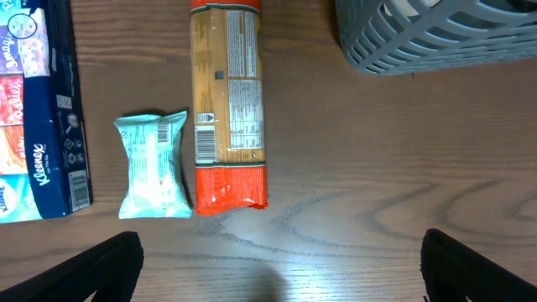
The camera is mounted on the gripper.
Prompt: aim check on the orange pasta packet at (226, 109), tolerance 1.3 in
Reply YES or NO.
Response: NO.

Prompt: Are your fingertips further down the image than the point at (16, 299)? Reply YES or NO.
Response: NO.

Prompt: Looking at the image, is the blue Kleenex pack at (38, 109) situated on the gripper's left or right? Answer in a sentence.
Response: To center on the blue Kleenex pack at (38, 109), the arm must translate left.

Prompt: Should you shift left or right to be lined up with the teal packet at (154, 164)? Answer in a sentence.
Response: Relative to my fingers, the teal packet at (154, 164) is on my left.

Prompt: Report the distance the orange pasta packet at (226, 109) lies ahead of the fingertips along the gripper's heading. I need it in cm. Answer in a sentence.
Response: Looking down the gripper's axis, the fingertips are behind the orange pasta packet at (226, 109) by 23.0 cm.

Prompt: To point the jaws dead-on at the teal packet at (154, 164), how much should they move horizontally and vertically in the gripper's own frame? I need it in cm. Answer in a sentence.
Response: To center the teal packet at (154, 164) on the tool axis, the gripper moves 13.2 cm to the left and 7.8 cm down.

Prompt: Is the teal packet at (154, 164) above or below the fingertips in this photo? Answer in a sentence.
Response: In the photo, the teal packet at (154, 164) is above the fingertips.

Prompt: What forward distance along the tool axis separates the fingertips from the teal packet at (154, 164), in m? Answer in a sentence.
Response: Moving straight along its axis, the tool tip reaches the level of the teal packet at (154, 164) after 0.203 m.

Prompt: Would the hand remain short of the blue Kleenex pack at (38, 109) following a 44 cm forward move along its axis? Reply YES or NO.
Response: NO.

